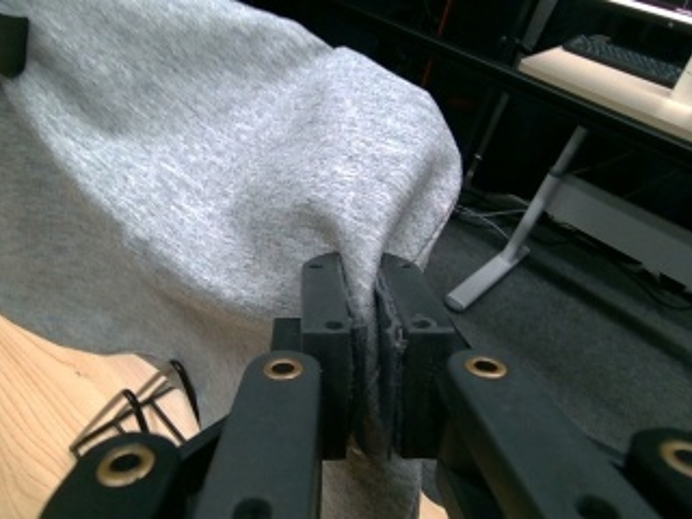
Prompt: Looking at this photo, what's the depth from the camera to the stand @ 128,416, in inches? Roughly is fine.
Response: Estimated at 14 inches.

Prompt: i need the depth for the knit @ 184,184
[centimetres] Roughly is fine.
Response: 15 centimetres, roughly.

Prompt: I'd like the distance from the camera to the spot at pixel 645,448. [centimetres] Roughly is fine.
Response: Approximately 6 centimetres.

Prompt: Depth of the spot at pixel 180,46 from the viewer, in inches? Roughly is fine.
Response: Roughly 6 inches.

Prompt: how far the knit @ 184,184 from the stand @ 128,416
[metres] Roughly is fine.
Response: Close to 0.28 metres.

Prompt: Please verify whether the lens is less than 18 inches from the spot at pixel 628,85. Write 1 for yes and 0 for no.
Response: 0

